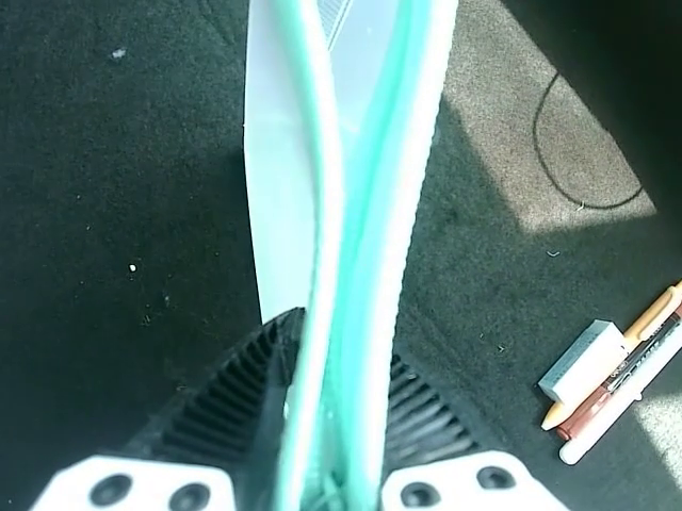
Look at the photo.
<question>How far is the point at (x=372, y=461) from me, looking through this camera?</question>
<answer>8.7 centimeters</answer>
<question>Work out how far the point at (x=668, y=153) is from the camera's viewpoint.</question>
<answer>31.7 centimeters</answer>
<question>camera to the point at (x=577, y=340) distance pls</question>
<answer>29.5 centimeters</answer>
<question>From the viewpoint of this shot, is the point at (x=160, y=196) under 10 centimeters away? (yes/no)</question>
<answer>no</answer>
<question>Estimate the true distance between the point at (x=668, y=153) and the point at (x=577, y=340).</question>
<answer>14.0 centimeters</answer>
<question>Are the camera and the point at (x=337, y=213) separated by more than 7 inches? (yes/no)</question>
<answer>no</answer>
